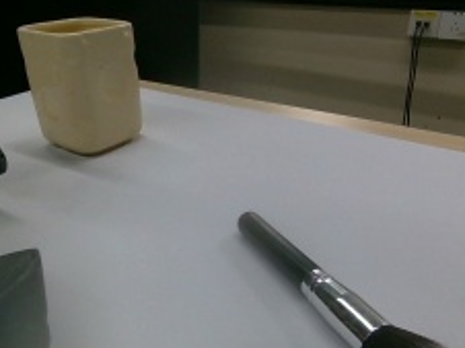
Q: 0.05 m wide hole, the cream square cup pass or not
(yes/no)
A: No.
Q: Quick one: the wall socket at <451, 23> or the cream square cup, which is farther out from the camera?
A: The wall socket.
